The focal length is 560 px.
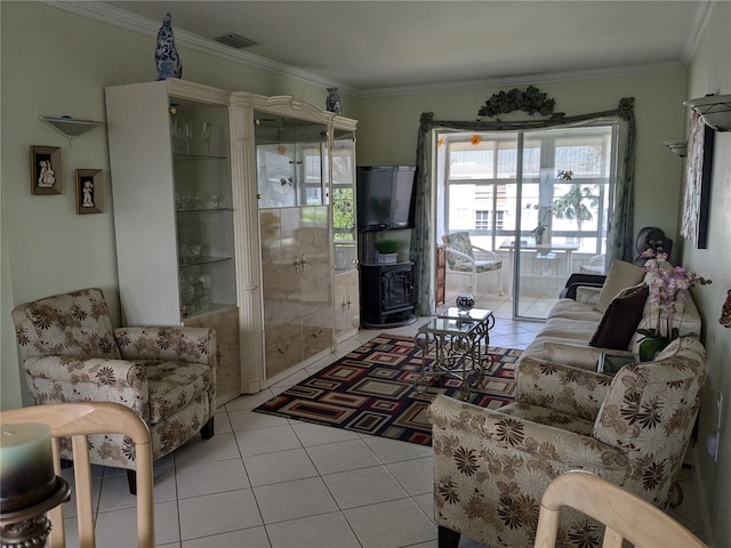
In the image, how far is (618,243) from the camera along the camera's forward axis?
5719mm

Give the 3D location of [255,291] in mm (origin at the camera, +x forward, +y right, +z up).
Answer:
(4180, -822, -132)

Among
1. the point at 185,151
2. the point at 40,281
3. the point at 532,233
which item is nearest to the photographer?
the point at 40,281

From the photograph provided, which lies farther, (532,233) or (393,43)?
(532,233)

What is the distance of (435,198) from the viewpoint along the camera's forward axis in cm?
680

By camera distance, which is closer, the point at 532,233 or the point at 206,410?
the point at 206,410

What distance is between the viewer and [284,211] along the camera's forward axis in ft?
14.8

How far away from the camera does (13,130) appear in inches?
119

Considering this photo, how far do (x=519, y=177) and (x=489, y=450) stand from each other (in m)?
4.74

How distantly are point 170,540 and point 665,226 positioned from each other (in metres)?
5.19

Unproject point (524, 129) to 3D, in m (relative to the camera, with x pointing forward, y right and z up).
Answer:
(5.99, 1.70, 1.54)

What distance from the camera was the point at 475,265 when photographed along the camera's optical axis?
25.5ft

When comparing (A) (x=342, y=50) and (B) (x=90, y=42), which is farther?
(A) (x=342, y=50)

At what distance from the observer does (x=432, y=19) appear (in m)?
3.82

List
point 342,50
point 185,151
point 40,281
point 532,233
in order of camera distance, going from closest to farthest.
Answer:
point 40,281 → point 185,151 → point 342,50 → point 532,233

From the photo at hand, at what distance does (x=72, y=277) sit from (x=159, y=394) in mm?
1028

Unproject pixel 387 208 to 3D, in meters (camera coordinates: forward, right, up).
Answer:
(6.27, 0.25, 0.73)

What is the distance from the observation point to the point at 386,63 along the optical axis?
516 centimetres

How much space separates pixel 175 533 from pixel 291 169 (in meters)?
2.97

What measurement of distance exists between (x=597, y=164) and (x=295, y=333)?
3.73 metres

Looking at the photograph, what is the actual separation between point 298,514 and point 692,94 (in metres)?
4.55

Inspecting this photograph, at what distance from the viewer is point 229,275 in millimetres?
4125

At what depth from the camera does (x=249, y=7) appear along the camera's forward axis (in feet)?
11.5
